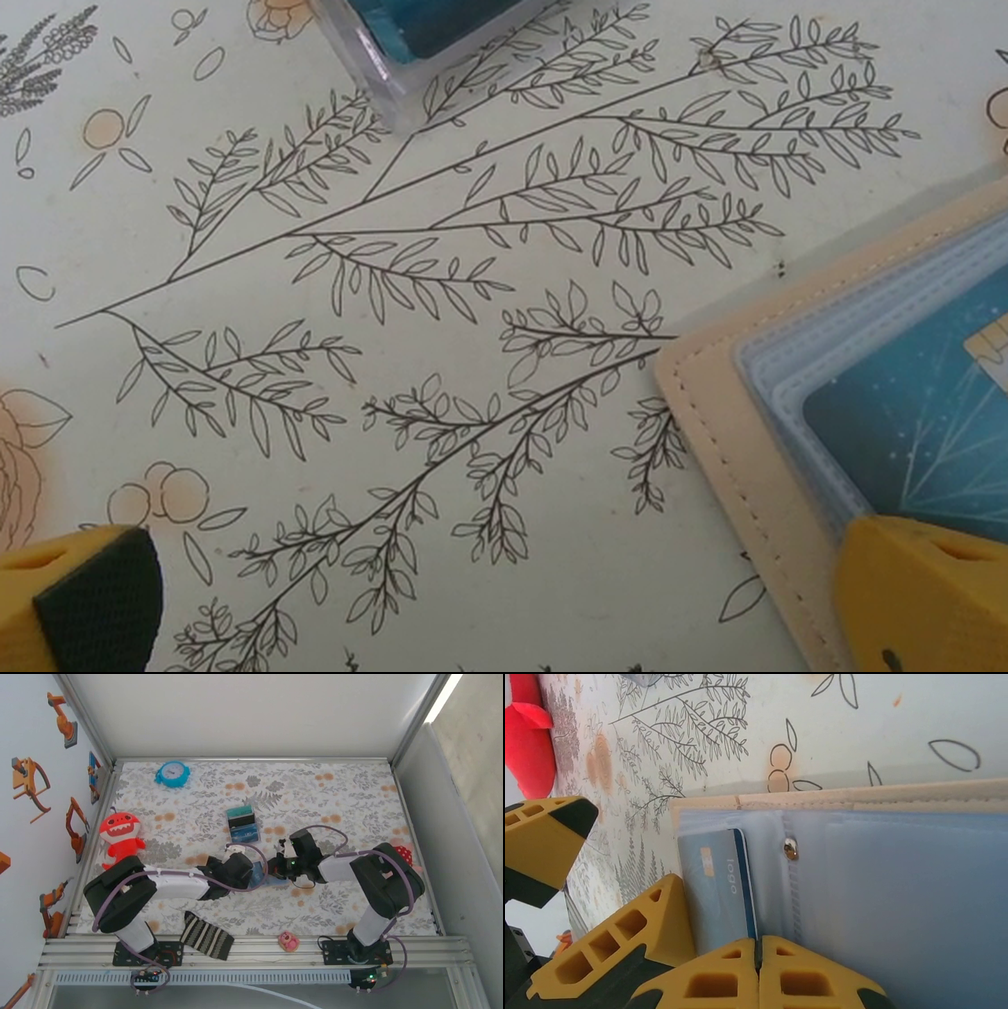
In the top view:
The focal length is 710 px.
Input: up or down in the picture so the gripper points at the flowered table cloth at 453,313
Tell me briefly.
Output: Move the hand up.
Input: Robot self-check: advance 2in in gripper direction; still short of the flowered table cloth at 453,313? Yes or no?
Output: No
